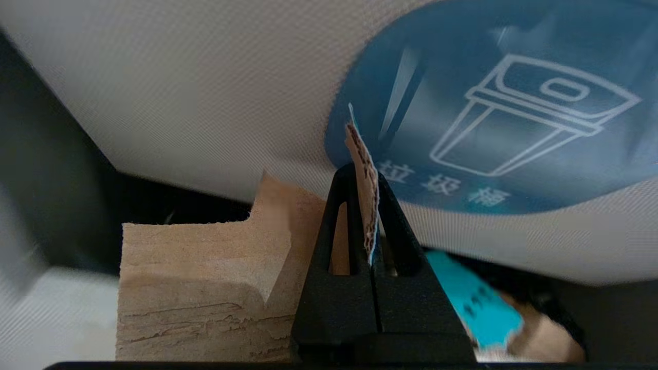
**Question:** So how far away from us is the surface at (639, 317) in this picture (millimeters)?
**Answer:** 228mm.

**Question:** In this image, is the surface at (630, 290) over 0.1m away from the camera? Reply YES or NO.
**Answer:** YES.

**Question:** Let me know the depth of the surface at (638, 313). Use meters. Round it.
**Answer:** 0.23m.

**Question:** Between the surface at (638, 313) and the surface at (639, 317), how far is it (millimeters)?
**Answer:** 3mm.

